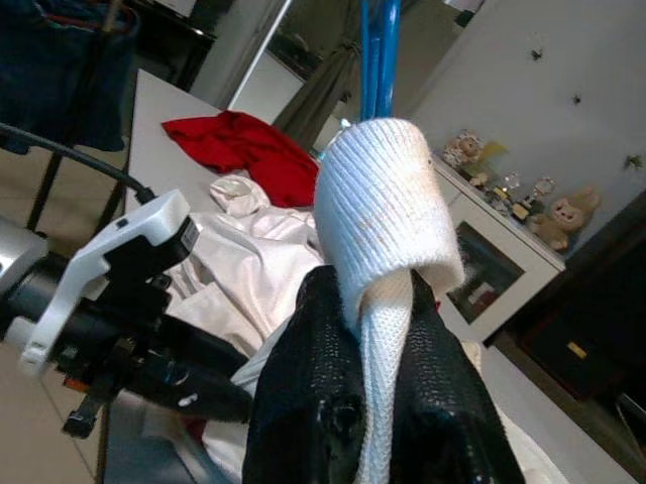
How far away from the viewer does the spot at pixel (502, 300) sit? Approximately 1209mm.
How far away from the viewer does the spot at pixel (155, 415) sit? Approximately 321mm.
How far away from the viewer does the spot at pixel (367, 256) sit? Approximately 61mm.
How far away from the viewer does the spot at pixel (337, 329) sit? Approximately 64mm.
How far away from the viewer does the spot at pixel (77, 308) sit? Approximately 207mm.
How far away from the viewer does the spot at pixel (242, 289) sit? Approximately 388mm.
